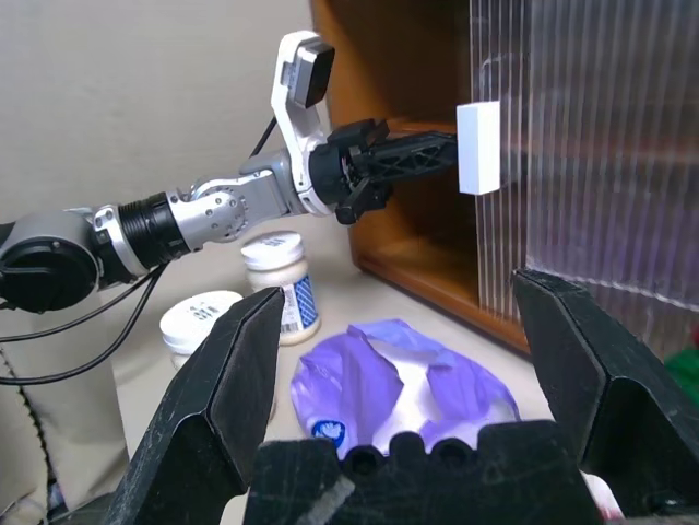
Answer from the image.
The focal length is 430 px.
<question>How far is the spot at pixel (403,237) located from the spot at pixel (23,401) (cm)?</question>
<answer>96.1 centimetres</answer>
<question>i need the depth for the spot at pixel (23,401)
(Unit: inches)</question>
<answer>36.8 inches</answer>
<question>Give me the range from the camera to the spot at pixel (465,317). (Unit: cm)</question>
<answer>33.9 centimetres</answer>
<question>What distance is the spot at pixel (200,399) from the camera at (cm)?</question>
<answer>6.8 centimetres</answer>
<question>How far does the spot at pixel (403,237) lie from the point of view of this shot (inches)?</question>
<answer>19.1 inches</answer>
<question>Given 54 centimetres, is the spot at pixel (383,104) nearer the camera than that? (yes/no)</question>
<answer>yes</answer>
